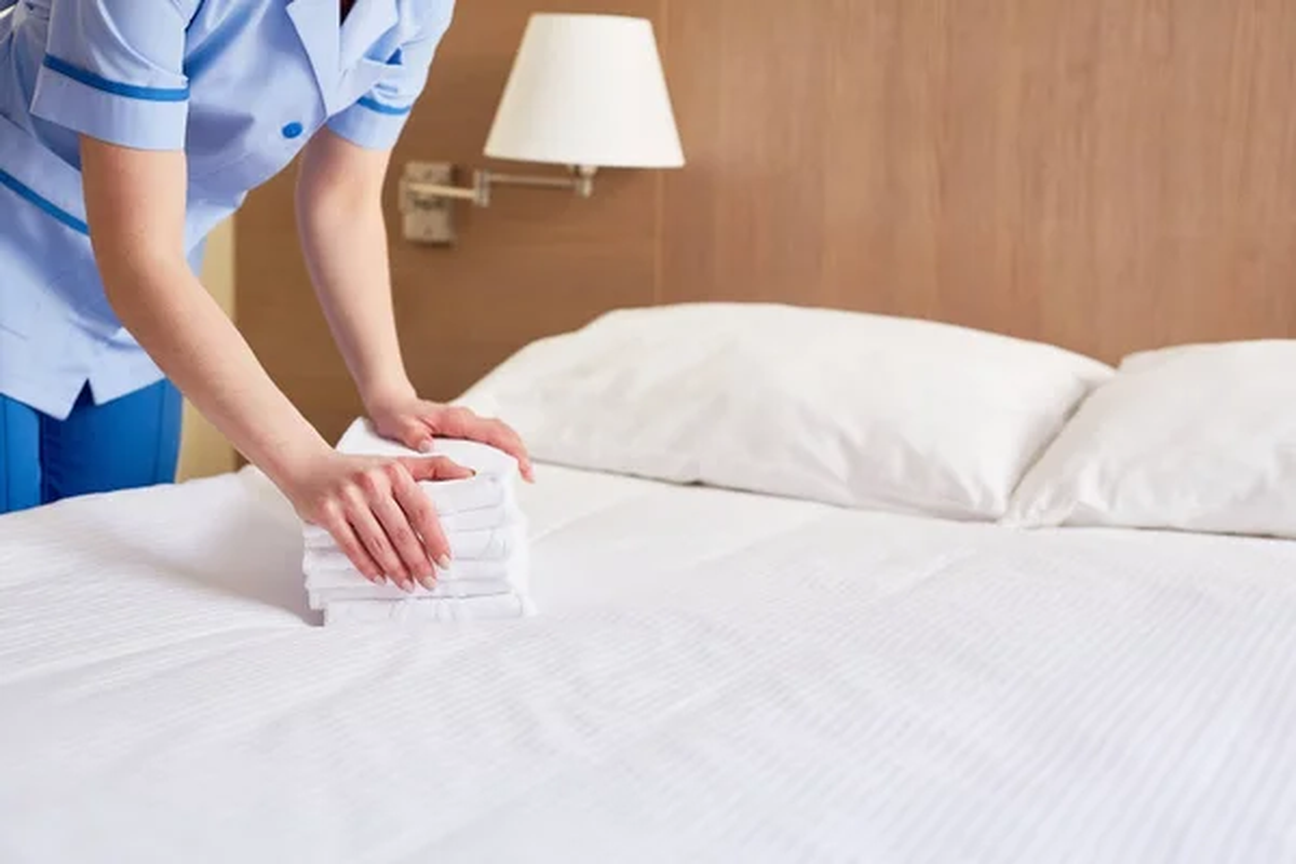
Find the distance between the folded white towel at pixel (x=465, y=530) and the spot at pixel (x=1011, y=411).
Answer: 0.80 metres
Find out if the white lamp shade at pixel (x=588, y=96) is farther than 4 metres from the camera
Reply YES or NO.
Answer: NO
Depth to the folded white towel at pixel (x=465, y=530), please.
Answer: 2.16 metres
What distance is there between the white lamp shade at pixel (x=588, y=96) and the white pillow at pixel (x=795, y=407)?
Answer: 0.59 metres
